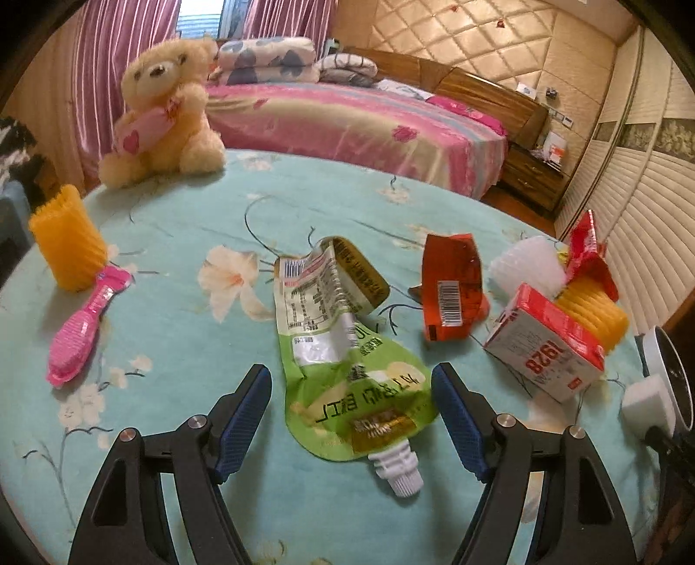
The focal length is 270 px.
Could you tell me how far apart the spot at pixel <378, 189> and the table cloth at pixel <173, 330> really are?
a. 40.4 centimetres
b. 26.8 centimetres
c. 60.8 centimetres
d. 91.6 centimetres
b.
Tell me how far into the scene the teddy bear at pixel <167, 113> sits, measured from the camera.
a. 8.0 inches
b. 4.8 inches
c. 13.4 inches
a.
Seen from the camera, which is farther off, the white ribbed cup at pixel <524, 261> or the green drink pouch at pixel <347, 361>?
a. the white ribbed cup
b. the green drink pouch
a.
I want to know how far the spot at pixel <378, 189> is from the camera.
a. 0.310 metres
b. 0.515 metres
a.
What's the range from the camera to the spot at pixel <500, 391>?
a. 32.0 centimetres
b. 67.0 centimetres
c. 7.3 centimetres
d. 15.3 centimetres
d.
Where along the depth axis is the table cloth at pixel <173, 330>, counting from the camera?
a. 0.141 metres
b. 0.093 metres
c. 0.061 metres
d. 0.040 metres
a.
